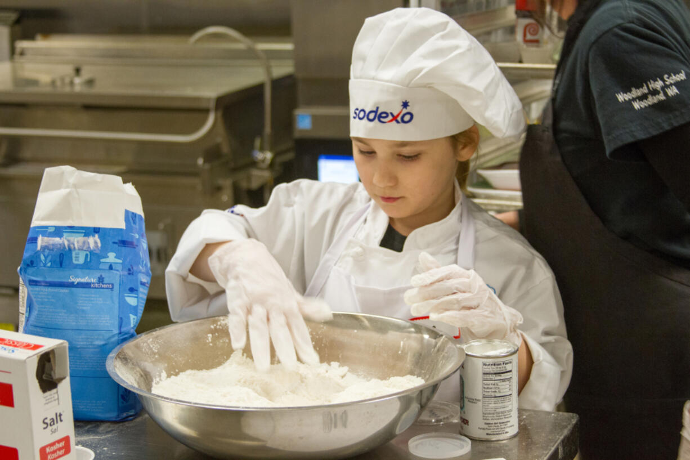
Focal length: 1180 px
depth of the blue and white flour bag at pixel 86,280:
1.36 metres
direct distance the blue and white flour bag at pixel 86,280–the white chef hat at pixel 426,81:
0.52 metres
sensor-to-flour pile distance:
1.37 metres
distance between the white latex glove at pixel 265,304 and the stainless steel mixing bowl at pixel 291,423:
0.28 metres
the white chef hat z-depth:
1.57 metres
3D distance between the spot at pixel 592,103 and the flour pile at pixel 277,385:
0.62 metres
